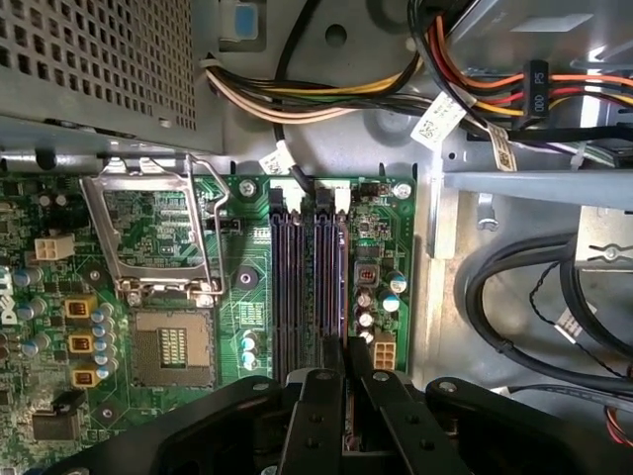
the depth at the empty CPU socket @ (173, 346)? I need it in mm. 197
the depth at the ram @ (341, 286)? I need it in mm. 183
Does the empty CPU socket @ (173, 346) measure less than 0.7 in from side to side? No.
